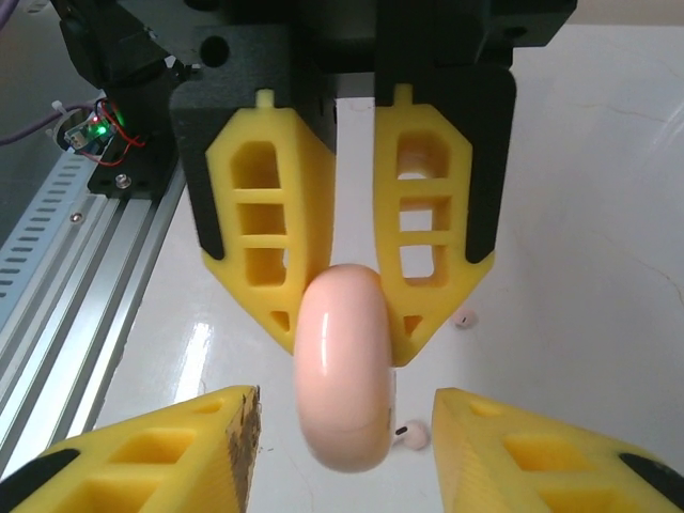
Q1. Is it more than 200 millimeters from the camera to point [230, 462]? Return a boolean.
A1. False

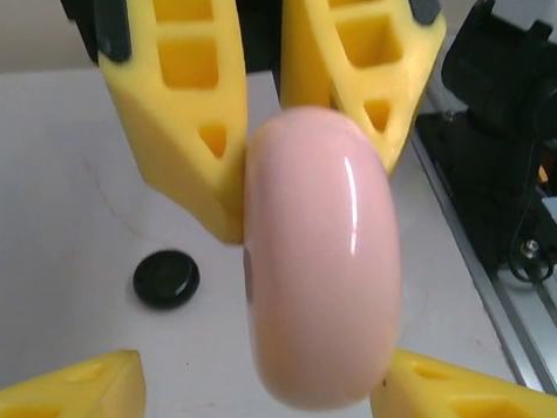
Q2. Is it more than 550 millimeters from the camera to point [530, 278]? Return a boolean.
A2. False

